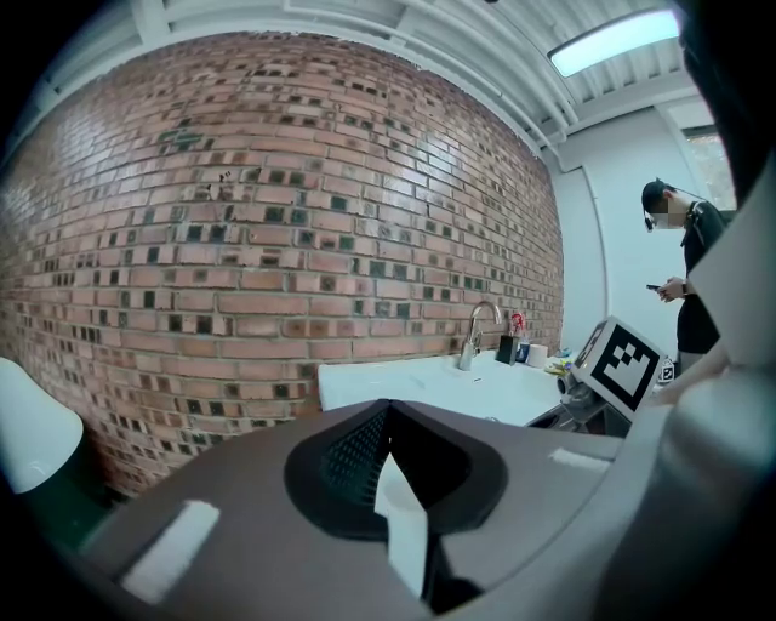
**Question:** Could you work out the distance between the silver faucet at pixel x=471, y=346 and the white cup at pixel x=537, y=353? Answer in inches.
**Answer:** 15.2 in

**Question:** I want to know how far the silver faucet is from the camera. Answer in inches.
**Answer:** 24.6 in

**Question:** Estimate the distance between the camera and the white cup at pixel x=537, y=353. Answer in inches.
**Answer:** 26.8 in

